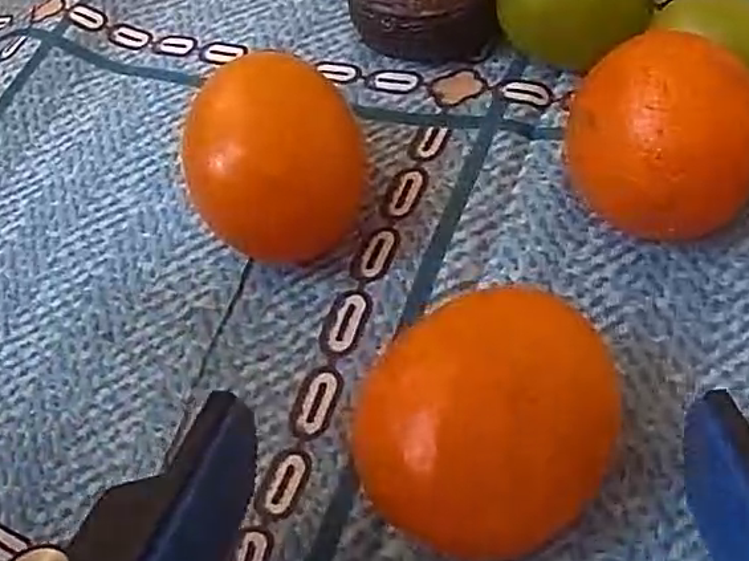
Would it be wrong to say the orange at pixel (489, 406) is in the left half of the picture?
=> yes
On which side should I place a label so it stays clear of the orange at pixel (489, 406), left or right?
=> left
